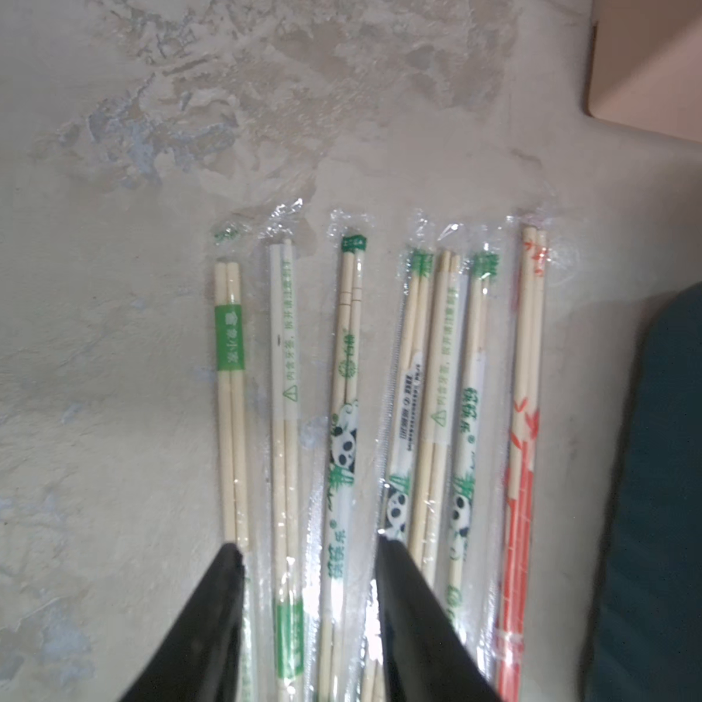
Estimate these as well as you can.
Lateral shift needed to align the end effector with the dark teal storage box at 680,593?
Right: 0.128 m
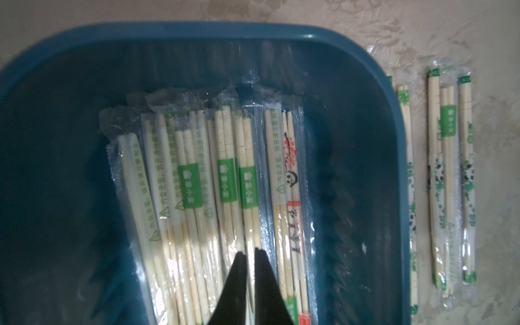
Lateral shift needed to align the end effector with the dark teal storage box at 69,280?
Left: 0.085 m
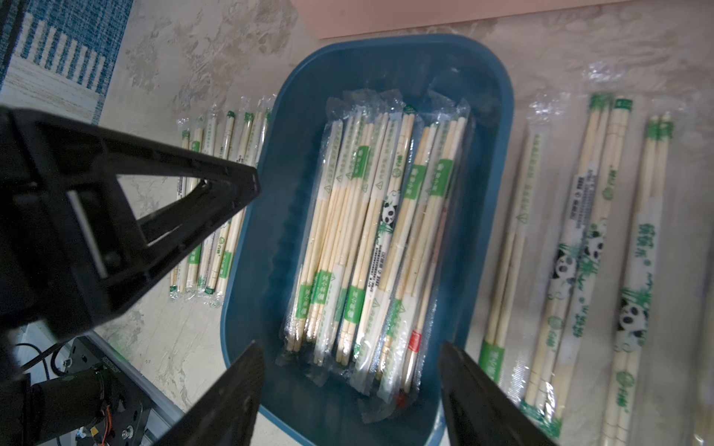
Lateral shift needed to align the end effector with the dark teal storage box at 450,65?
Right: 0.061 m
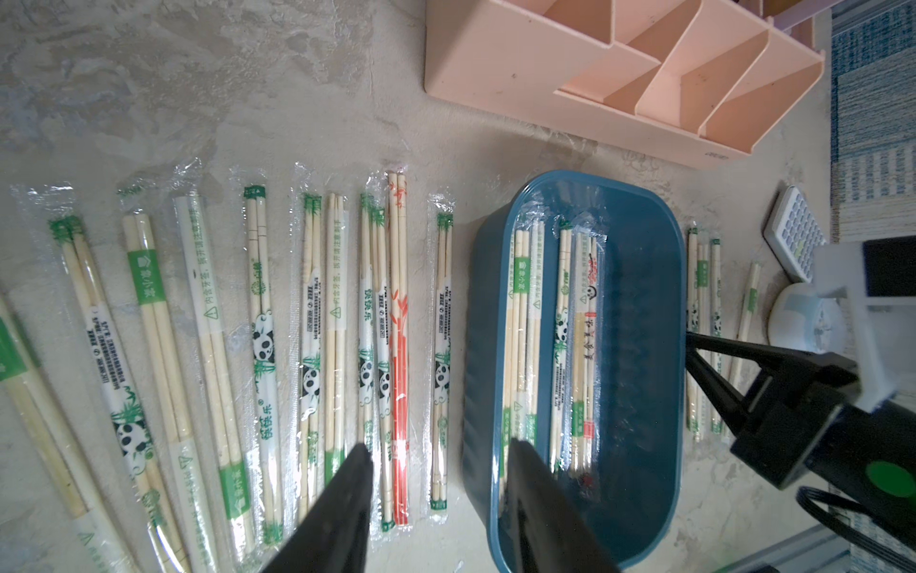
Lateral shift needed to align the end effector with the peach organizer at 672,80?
Right: 0.203 m
